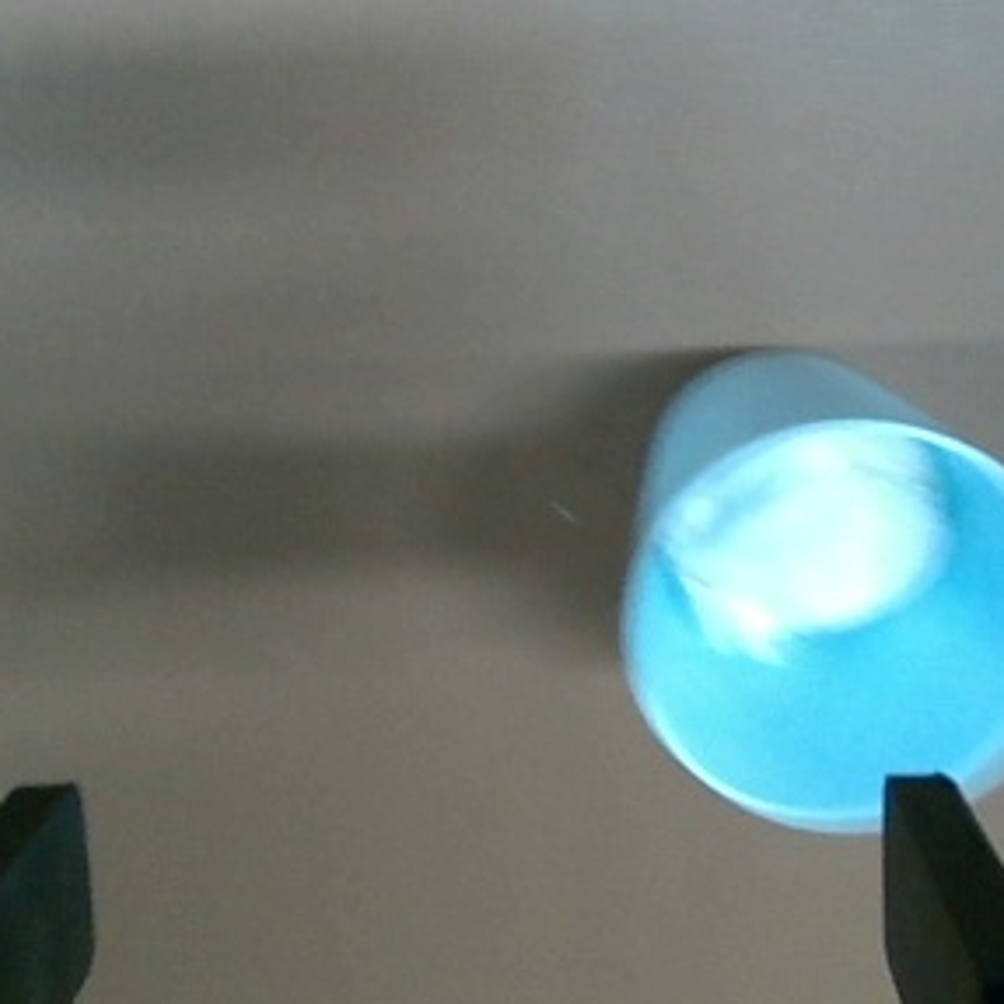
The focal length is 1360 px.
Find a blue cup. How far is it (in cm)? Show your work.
Pixel: (855, 596)
Edge pixels: (713, 787), (948, 435)
Apparent size = √((948 - 713)² + (787 - 435)²) = 423 px
Actual size ≈ 8.5 cm
Depth = focal length · actual size / apparent size = 1360 · 8.5 / 423 = 27.3 cm
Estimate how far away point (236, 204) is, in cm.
29.4
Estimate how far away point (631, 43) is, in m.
0.287
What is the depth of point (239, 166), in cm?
29.2
